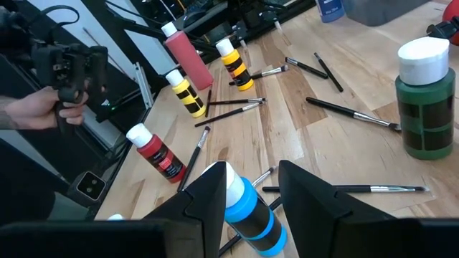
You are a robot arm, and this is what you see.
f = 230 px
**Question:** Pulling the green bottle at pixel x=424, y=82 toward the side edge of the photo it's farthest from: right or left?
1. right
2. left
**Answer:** 2. left

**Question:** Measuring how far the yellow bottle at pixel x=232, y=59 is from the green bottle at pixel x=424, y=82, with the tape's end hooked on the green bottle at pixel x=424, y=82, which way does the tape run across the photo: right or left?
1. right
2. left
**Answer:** 2. left

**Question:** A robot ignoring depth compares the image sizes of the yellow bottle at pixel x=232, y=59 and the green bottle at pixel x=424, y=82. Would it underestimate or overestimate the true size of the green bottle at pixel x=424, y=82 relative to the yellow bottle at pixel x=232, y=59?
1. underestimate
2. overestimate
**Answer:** 2. overestimate

